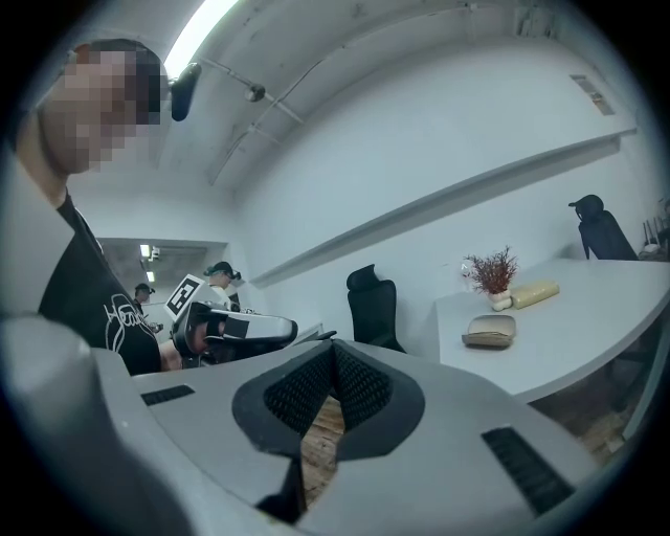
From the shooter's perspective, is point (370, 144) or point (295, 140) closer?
point (370, 144)

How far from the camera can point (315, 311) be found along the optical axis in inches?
66.74

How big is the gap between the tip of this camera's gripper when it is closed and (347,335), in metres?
1.54

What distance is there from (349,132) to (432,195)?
38.34 inches

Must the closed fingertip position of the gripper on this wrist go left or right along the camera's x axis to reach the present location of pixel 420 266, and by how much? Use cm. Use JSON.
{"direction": "right", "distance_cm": 66.1}

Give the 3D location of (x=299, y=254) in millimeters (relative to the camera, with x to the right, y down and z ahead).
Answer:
(-364, -102, 1575)

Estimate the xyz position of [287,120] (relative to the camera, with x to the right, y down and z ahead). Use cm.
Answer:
(-59.9, -178.8, 150.7)

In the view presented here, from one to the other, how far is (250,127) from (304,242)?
1498 mm

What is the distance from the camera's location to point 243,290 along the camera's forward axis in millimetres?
2186

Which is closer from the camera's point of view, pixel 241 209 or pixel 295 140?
pixel 295 140

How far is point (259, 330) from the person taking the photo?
0.15 m

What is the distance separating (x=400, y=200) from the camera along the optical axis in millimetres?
1054

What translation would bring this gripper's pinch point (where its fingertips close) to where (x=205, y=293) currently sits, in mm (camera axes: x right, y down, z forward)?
(-175, -13, 76)

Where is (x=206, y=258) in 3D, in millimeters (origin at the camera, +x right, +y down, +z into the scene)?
(-3195, -170, 3274)

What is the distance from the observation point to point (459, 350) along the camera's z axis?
0.40 metres

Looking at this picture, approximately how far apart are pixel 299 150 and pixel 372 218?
1.23 metres

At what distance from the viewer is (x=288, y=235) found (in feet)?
5.41

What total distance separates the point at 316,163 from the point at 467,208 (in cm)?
140.1

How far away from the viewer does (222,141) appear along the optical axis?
5.188ft

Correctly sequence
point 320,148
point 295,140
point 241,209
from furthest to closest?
1. point 241,209
2. point 295,140
3. point 320,148

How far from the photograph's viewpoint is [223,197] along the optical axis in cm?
220.5

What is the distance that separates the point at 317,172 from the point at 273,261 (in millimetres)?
1105

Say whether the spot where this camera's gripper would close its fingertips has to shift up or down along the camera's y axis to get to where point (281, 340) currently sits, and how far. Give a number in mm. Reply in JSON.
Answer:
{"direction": "down", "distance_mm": 29}

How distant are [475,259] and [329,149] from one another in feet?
4.99

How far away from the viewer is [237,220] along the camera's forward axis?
2.31 meters

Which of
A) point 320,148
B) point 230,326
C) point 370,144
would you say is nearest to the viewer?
point 230,326
